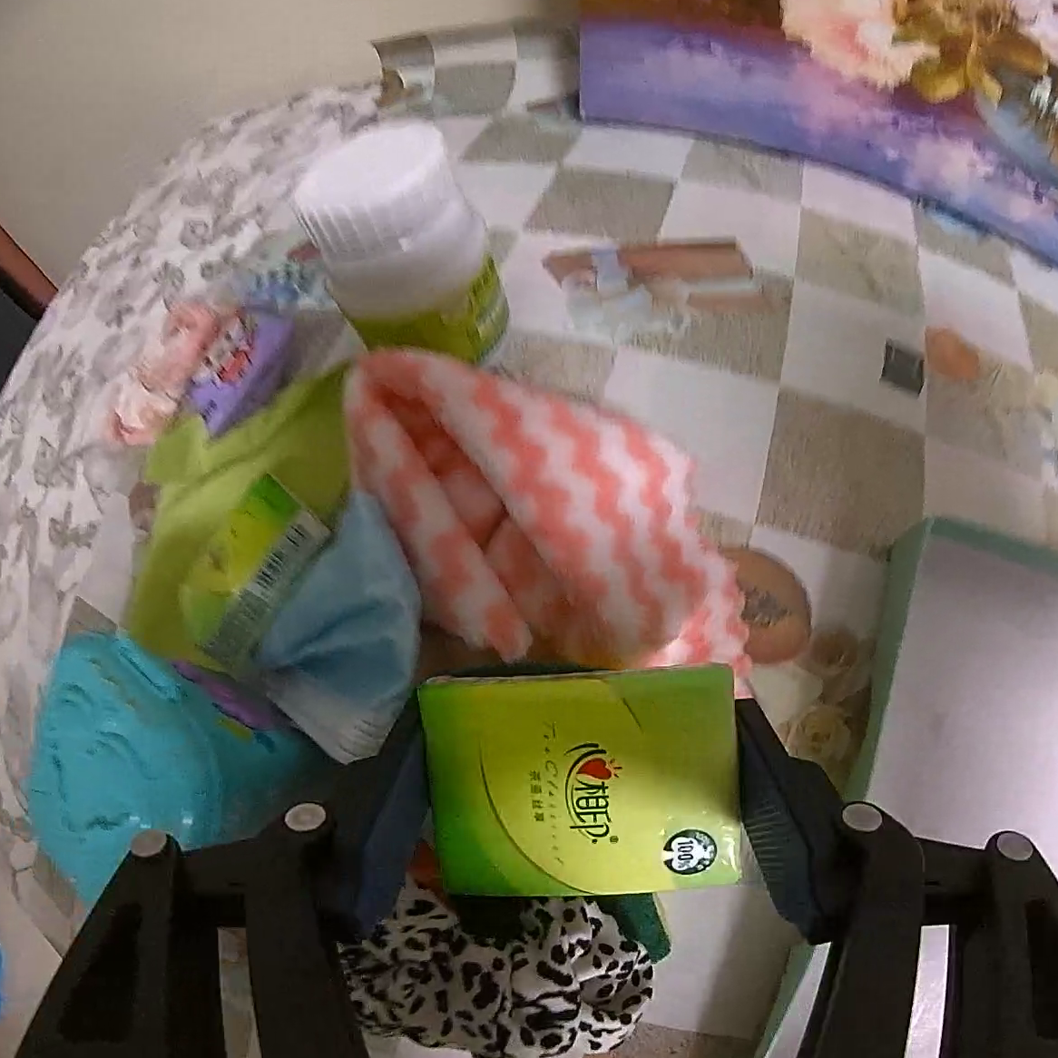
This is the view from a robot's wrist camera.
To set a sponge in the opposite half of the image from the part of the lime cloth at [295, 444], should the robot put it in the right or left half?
Right
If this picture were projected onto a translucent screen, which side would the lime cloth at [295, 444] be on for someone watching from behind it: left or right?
Right
